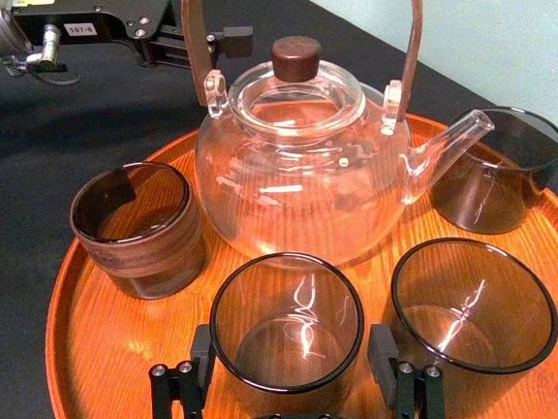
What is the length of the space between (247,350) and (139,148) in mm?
241

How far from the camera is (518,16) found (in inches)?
13.43

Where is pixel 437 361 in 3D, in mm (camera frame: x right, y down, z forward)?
(63, 61, 150)

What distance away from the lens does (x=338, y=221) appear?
21.8 cm

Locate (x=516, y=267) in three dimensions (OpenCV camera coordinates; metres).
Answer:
(0.106, 0.026, 0.168)

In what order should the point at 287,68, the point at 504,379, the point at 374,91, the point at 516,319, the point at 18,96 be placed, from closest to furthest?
the point at 504,379, the point at 516,319, the point at 287,68, the point at 374,91, the point at 18,96

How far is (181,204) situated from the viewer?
0.698ft

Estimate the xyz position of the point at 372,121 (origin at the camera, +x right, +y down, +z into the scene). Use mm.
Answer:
(52, -49, 216)

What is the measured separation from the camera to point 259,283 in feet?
0.608

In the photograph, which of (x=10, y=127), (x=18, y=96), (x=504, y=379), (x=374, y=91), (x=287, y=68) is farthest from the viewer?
(x=18, y=96)

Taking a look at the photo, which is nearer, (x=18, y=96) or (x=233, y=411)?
(x=233, y=411)

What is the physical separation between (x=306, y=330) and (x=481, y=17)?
1.167 ft

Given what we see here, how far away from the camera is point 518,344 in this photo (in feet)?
0.557

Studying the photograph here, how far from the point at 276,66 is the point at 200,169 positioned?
7.6cm

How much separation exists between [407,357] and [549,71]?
0.308m

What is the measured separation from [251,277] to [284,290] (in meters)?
0.021

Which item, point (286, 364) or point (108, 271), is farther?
point (108, 271)

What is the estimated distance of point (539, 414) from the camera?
179 mm

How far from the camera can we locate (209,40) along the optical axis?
23.9 centimetres

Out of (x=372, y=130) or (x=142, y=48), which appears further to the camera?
(x=142, y=48)

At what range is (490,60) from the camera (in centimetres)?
38.0

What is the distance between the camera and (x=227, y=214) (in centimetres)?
22.9

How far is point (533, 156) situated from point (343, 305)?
0.171m
